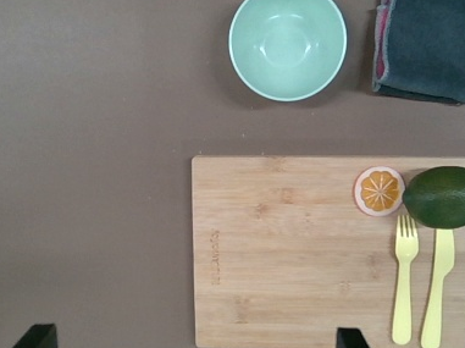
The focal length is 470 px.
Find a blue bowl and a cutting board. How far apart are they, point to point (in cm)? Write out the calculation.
Blue bowl: pixel (287, 31), depth ≈ 52.5 cm
Cutting board: pixel (293, 265), depth ≈ 56.5 cm
Gap in the image plane ≈ 26.9 cm
Depth gap = 56.5 - 52.5 = 4.0 cm
Total distance = √(gap in the image plane² + depth gap²) = √(26.9² + 4.0²) = 27.2 cm
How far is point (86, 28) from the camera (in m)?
0.549
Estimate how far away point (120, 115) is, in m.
0.562
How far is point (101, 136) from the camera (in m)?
0.567
